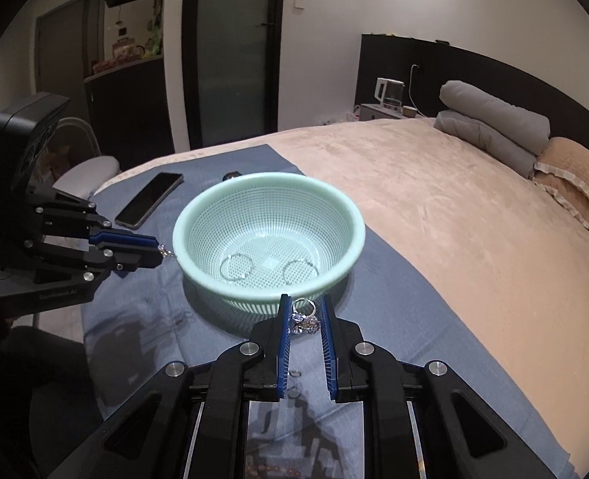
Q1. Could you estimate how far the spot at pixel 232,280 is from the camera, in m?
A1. It's roughly 0.286m from the lens.

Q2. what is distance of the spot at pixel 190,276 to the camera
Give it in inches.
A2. Close to 7.8in.

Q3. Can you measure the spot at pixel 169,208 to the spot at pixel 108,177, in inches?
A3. Just about 24.2in.

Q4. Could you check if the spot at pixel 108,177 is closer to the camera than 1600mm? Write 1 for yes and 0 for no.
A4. 1

